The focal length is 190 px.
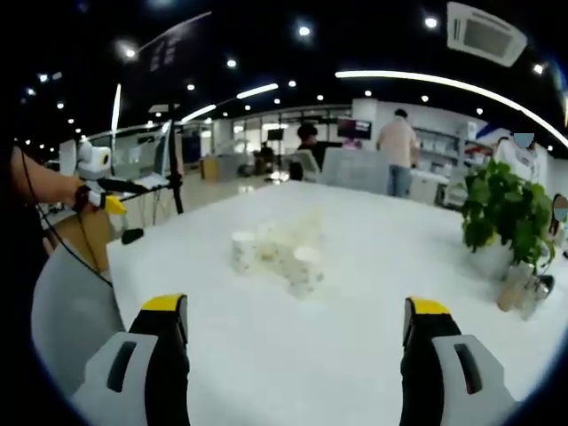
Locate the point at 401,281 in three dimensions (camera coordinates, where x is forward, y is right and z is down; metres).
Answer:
(0.340, 0.234, 0.143)

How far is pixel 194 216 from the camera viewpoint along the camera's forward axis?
2.213 ft

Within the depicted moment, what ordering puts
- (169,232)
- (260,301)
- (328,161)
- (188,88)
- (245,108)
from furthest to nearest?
(245,108) → (188,88) → (328,161) → (169,232) → (260,301)

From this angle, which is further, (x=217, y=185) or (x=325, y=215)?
(x=217, y=185)

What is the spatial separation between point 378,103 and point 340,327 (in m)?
5.500

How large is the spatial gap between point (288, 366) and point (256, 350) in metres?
0.052

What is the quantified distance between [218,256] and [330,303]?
28.5 centimetres

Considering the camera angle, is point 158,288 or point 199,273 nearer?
point 158,288

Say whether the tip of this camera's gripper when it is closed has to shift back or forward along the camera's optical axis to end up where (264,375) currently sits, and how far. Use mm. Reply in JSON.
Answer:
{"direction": "forward", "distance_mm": 45}

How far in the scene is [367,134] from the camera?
272.8 cm

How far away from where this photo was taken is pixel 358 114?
4.450 metres

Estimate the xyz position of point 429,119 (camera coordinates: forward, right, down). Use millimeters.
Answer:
(3403, 3531, -2493)

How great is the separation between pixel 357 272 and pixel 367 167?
842 mm

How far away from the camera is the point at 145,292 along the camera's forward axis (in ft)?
0.911

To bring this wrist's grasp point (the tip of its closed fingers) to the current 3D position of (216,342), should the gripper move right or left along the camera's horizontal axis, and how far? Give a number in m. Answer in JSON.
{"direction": "left", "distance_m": 0.125}

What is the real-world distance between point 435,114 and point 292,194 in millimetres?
5007

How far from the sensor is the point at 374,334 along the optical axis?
0.230m

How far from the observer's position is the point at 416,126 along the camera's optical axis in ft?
12.070

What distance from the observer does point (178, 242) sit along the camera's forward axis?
0.480 meters

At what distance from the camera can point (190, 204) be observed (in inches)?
137.59

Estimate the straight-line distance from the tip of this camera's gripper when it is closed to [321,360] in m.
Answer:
0.159

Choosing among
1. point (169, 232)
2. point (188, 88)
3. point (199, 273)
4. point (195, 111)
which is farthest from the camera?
point (195, 111)

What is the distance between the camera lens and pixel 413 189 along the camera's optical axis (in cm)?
230.9

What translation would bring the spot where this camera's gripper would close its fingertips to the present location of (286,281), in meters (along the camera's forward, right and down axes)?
(0.231, -0.025, 0.076)

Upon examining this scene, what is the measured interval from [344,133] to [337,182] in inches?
80.50

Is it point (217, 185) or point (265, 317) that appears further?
point (217, 185)

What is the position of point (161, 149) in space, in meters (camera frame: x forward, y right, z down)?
(0.584, -0.526, -0.266)
